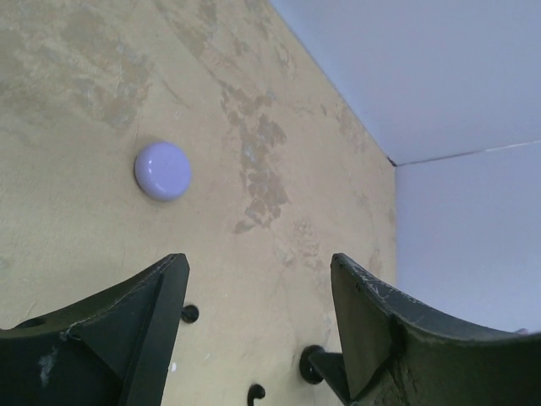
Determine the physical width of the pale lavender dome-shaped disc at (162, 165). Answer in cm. 4.7 cm
